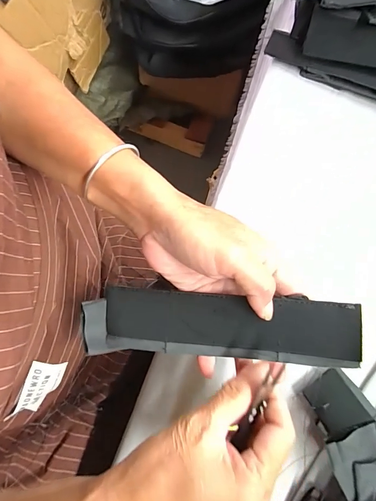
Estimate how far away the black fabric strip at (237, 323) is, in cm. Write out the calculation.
Edges: (83, 319), (362, 335)
Real size ~ 20.5 cm
Size in pixels = sqrt((362 - 83)**2 + (335 - 319)**2) = 279 px
Focal length ~ 320 px
Distance from the camera = focal length * real size / size in pixels = 320 * 20.5 / 279 = 23.5 cm
